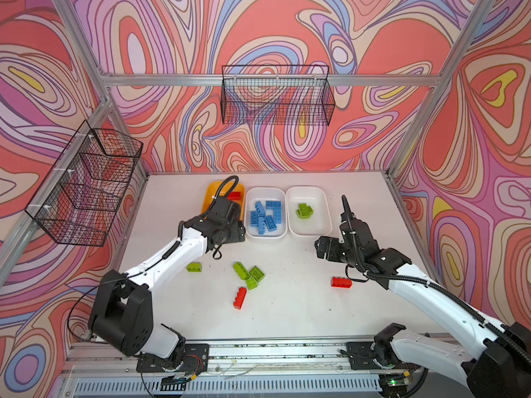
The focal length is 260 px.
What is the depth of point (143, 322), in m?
0.441
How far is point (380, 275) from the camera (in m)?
0.569
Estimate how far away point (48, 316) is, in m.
0.689
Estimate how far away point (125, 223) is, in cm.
110.8
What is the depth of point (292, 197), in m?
1.108
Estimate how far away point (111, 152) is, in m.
1.021
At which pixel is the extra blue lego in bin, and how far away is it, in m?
(278, 212), 1.078 m
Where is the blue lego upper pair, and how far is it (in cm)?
(260, 211), 106.4 cm
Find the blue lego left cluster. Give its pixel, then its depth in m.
(254, 216), 1.051 m
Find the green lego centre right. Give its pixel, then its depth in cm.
(306, 215), 103.8 cm
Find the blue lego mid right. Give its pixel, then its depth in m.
(269, 204), 1.088 m
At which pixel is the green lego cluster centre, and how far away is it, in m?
(252, 277), 0.890 m
